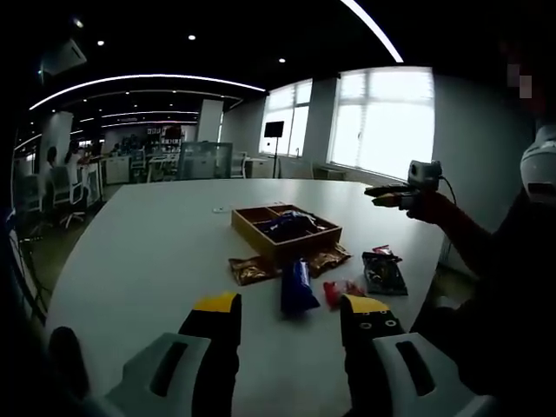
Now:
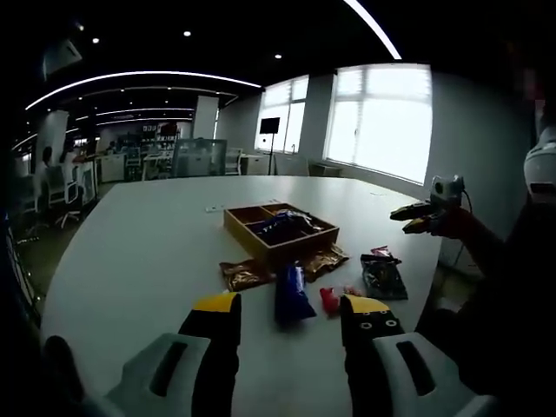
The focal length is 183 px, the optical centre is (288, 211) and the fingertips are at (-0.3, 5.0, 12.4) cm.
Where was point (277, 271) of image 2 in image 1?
[283, 267]
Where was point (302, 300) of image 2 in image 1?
[307, 292]
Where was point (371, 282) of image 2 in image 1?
[372, 278]
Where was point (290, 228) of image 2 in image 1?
[296, 227]
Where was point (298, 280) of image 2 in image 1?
[303, 272]
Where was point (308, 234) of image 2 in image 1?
[313, 233]
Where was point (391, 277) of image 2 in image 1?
[391, 274]
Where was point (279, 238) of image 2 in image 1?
[285, 236]
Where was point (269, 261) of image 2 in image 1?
[276, 258]
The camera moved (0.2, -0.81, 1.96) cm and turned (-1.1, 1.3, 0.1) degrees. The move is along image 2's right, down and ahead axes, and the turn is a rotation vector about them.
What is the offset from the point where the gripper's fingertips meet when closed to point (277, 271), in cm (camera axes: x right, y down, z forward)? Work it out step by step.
Match in image 1: (283, 267)
Lens distortion: small
With the camera's turn undone = (283, 267) rotated by (1.1, -1.3, -0.1) degrees = (279, 263)
Disparity in y = 263 − 271 = -8 px, too small to triangulate
Estimated depth ≈ 31.2 cm
Right of the camera ≈ -1.9 cm
Down from the camera ≈ 10.6 cm
From the fingertips = (right, down, depth) − fingertips = (-1.9, 10.6, 31.2) − (-0.3, 5.0, 12.4) = (-1.6, 5.6, 18.8) cm
Between the fingers? no
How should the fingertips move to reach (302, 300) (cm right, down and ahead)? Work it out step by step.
Match in image 1: (307, 292)
Lens distortion: too large to triangulate
Estimated depth ≈ 20.2 cm
Right of the camera ≈ 1.8 cm
Down from the camera ≈ 10.7 cm
From the fingertips = (right, down, depth) − fingertips = (1.8, 10.7, 20.2) − (-0.3, 5.0, 12.4) = (2.1, 5.7, 7.8) cm
Between the fingers? no
